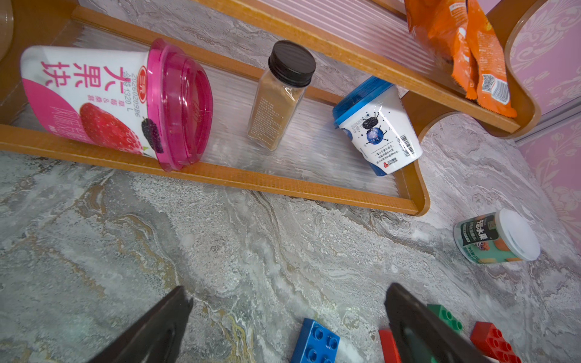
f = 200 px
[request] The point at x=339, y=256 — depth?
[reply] 9.9 inches
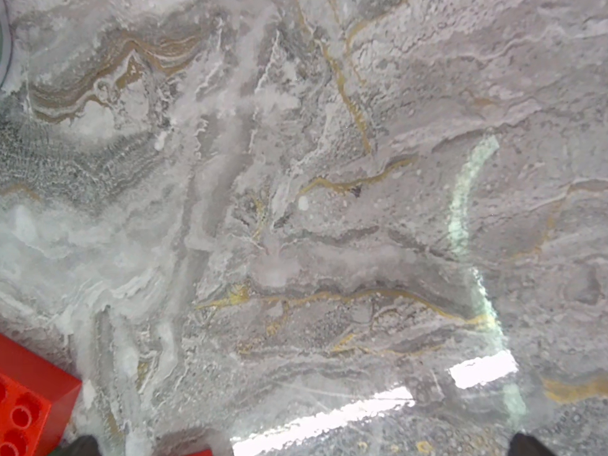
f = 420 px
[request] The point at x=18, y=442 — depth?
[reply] 6.5 inches
